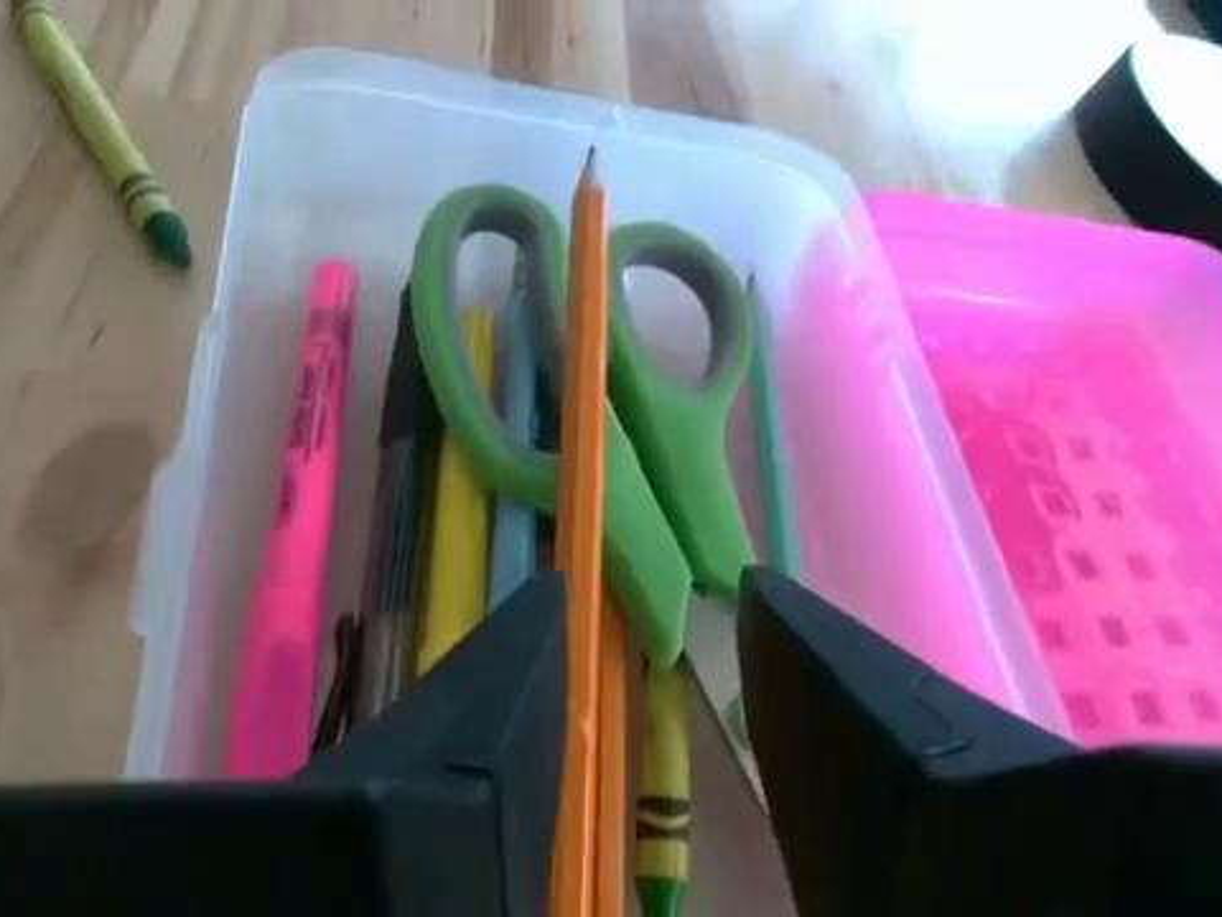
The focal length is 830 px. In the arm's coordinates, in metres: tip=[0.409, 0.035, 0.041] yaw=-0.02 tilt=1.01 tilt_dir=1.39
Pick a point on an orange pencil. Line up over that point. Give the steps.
Orange pencil: pixel (576, 510)
Going straight down, the gripper lands at: (600, 666)
Offset right in the picture ≈ -0.007 m
Offset up in the picture ≈ 0.019 m
Picture right, in the arm's axes = (cos(yaw), sin(yaw)) = (cos(-0.02), sin(-0.02)) = (1.000, -0.020)
Picture up, in the arm's axes = (-sin(yaw), cos(yaw)) = (0.020, 1.000)
Move = offset right × picture right + offset up × picture up = -0.007 × (1.000, -0.020) + 0.019 × (0.020, 1.000) = (-0.007, 0.019) m
Target = tip + move = (0.409, 0.035) + (-0.007, 0.019) = (0.402, 0.054) m
Length of the move = √((-0.007)² + 0.019²) = 0.02025 m
Lined up already (within 0.02 m)? 0.02025 ≥ 0.02, so no
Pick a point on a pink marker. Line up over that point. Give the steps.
Pink marker: pixel (291, 533)
Going straight down, the gripper lands at: (600, 666)
Offset right in the picture ≈ -0.050 m
Offset up in the picture ≈ 0.021 m
Picture right, in the arm's axes = (cos(yaw), sin(yaw)) = (cos(-0.02), sin(-0.02)) = (1.000, -0.020)
Picture up, in the arm's axes = (-sin(yaw), cos(yaw)) = (0.020, 1.000)
Move = offset right × picture right + offset up × picture up = -0.050 × (1.000, -0.020) + 0.021 × (0.020, 1.000) = (-0.050, 0.022) m
Target = tip + move = (0.409, 0.035) + (-0.050, 0.022) = (0.359, 0.057) m
Length of the move = √((-0.050)² + 0.022²) = 0.055 m
Lined up already (within 0.02 m)? 0.055 ≥ 0.02, so no
